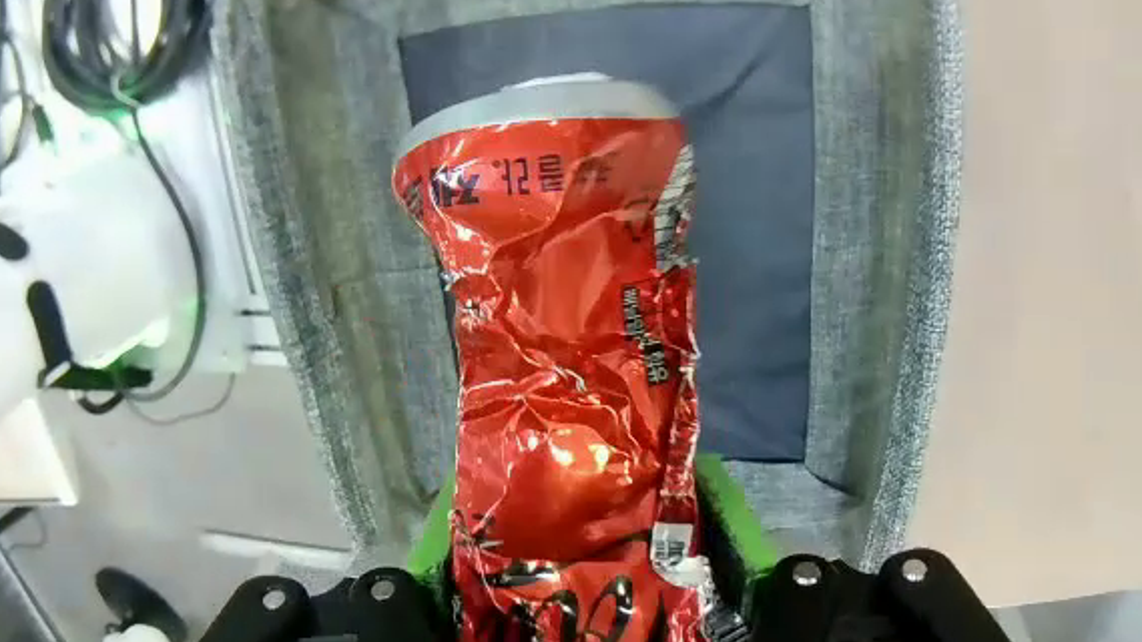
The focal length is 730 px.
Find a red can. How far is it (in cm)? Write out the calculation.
Location: (564, 446)
Edges: (458, 430), (696, 417)
Apparent size = √((696 − 458)² + (430 − 417)²) = 238 px
Actual size ≈ 4.1 cm
Depth = focal length × actual size ÷ apparent size = 730 × 4.1 ÷ 238 = 12.6 cm
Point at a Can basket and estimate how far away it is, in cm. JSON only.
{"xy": [894, 67], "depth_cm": 22.1}
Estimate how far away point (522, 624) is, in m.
0.110
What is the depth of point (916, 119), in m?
0.203
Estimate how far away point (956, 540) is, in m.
0.340
